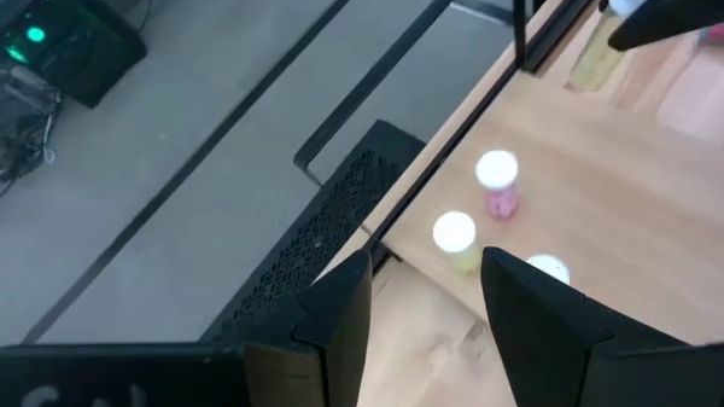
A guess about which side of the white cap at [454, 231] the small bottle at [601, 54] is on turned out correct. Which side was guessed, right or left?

Right

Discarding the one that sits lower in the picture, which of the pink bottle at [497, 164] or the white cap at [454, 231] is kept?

The pink bottle

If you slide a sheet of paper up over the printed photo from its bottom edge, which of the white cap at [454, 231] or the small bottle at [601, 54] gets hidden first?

The white cap

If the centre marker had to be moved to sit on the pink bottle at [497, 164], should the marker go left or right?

Right

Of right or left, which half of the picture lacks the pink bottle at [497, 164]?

Left

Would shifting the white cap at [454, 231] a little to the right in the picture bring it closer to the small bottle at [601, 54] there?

Yes

